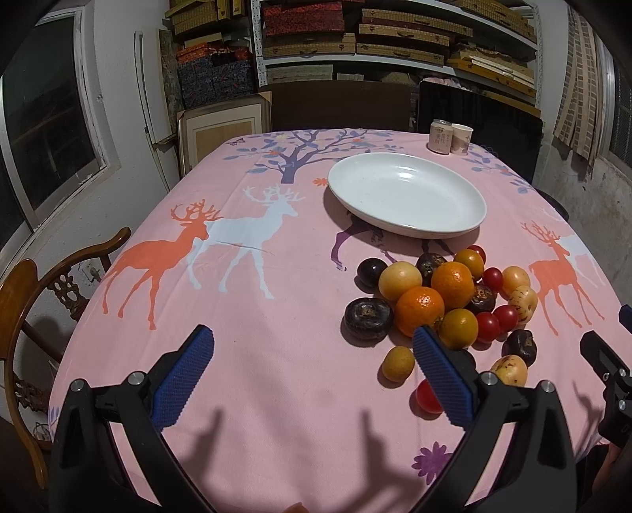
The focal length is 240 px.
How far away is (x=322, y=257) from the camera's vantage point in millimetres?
281

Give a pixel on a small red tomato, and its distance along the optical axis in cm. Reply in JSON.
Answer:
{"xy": [427, 397], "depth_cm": 14.0}

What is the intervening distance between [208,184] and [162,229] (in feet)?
0.484

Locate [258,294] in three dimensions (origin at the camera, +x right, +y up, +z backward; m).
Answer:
(-0.055, -0.035, -0.241)

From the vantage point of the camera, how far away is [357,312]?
0.202 meters

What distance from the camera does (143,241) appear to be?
0.310 metres

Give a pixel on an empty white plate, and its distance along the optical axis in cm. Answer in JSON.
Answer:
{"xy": [407, 195], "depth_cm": 36.5}

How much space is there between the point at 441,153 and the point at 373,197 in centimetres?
37.5

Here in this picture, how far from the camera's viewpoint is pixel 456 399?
0.063 metres

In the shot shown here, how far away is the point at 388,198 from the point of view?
1.171 ft

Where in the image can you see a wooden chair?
[47, 284]

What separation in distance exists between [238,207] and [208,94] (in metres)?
1.475

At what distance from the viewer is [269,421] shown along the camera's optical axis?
0.498ft

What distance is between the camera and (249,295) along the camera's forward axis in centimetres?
24.1

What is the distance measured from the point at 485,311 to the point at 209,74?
5.929ft

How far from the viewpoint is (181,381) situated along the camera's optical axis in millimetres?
74

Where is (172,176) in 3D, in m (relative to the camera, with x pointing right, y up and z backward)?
(-0.961, 0.577, -1.398)

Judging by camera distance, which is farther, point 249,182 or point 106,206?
point 106,206

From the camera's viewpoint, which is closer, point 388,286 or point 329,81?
point 388,286

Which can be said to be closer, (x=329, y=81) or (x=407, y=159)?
(x=407, y=159)
